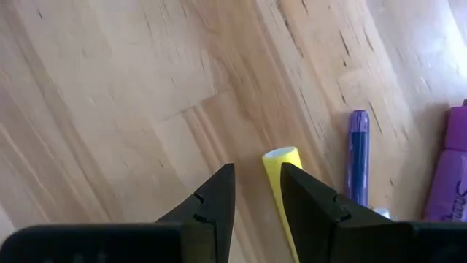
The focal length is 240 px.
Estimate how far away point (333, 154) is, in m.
0.133
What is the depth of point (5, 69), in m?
0.117
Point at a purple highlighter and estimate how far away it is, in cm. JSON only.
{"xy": [445, 210], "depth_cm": 12.8}
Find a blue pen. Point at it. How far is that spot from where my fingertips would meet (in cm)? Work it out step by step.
Where the fingertips would meet: pixel (261, 172), depth ~ 10.9 cm
Blue pen: pixel (359, 124), depth ~ 13.0 cm
Ahead = object depth - fingertip depth = 13.0 - 10.9 = 2.1 cm
Right of the fingertips ~ 5.6 cm
Down from the fingertips ~ -2.2 cm
Total distance = sqrt(ahead**2 + right**2 + down**2) = sqrt(2.1**2 + 5.6**2 + (-2.2)**2) = 6.4 cm
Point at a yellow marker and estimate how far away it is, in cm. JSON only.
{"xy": [284, 154], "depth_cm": 12.2}
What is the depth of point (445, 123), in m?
0.137
